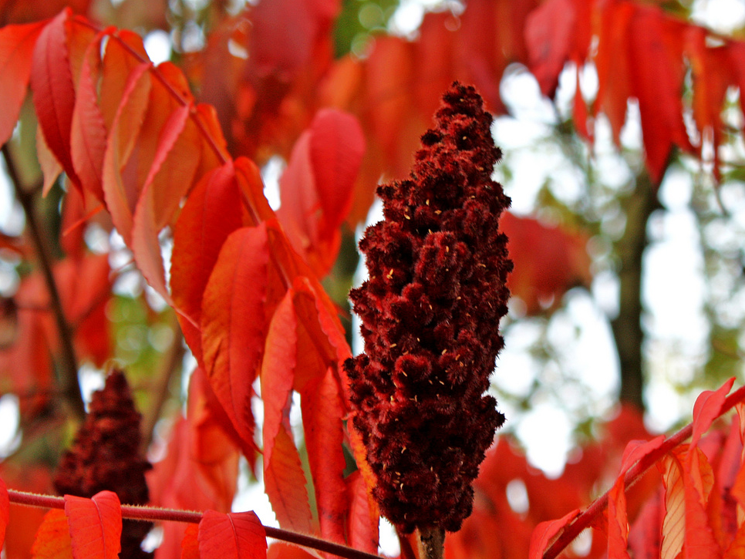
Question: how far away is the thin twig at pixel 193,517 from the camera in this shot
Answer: roughly 44.4 cm

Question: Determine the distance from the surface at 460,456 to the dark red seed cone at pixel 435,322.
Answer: roughly 5.5 cm

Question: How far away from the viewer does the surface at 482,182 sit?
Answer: roughly 47.1 cm

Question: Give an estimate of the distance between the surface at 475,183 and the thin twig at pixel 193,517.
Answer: roughly 17.4 cm

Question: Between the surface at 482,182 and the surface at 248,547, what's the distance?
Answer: roughly 17.4 cm

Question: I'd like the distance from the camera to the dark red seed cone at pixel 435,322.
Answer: roughly 45.7 cm

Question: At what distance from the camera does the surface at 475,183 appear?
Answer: roughly 46.8 cm

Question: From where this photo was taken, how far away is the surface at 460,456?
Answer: roughly 46.0 cm

